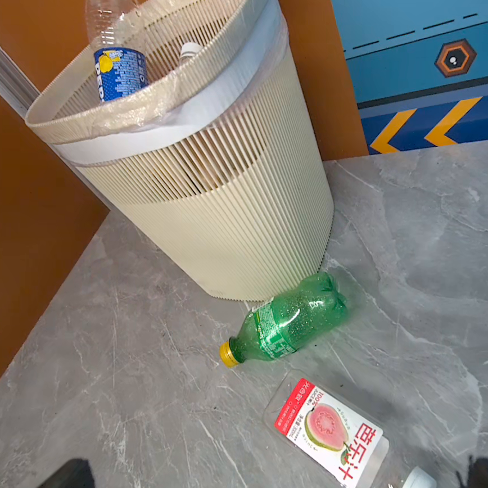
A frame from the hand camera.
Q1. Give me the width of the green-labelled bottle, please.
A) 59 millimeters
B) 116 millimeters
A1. A

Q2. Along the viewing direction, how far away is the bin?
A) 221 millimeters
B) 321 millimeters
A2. B

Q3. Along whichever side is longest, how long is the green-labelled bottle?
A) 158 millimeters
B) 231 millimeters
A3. A

